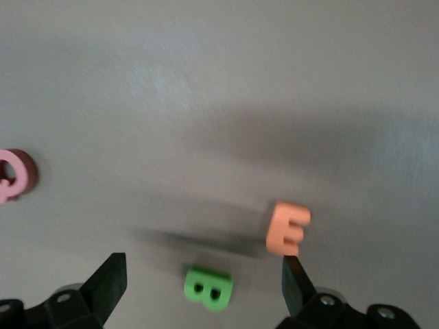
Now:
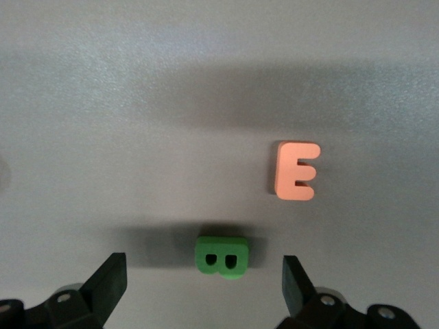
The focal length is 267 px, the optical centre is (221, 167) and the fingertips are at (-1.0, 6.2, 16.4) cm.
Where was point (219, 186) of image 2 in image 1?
[218, 225]
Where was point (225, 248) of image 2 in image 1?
[212, 281]
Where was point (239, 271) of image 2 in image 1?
[220, 304]
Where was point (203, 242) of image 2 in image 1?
[195, 271]
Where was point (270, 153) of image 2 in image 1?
[267, 208]
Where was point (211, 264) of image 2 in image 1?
[198, 293]
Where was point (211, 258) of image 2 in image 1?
[198, 287]
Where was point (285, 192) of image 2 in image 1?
[273, 244]
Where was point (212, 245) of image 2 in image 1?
[201, 275]
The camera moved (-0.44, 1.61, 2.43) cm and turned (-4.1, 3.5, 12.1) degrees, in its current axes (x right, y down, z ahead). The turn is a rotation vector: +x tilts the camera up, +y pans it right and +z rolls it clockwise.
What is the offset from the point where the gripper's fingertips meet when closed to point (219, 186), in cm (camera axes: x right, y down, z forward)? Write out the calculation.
In image 1: (218, 225)
Lens distortion: small
Without the rotation = (218, 225) rotated by (4.1, -3.5, -12.1) degrees = (212, 207)
Parallax in y = 207 − 186 = 21 px
Pixels from centre = 207 − 167 = 40 px
Depth = (focal length × move down − pixels from centre × move ahead) ÷ parallax = (267 × 1.61 − 40 × 2.43) ÷ 21 = (429.87 − 97.2) ÷ 21 = 332.67 ÷ 21 = 15.8 cm
Right of the camera = (x − centre x) × depth ÷ focal length = (219 − 221) × 15.8 ÷ 267 = -0.1 cm
Down from the camera = (y − centre y) × depth ÷ focal length = (186 − 167) × 15.8 ÷ 267 = 1.1 cm
From the fingertips = (right, down, depth) − fingertips = (-0.1, 1.1, 15.8) − (-1.0, 6.2, 16.4) = (0.9, -5.1, -0.6) cm
Between the fingers? no
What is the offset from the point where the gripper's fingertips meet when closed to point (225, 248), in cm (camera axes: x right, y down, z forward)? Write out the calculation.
In image 1: (212, 281)
Lens distortion: small, but the parallax is too slight for a reliable depth
Estimated depth ≈ 15.6 cm
Right of the camera = (x − centre x) × depth ÷ focal length = (225 − 221) × 15.6 ÷ 267 = 0.2 cm
Down from the camera = (y − centre y) × depth ÷ focal length = (248 − 167) × 15.6 ÷ 267 = 4.7 cm
From the fingertips = (right, down, depth) − fingertips = (0.2, 4.7, 15.6) − (-1.0, 6.2, 16.4) = (1.2, -1.5, -0.8) cm
Between the fingers? maybe
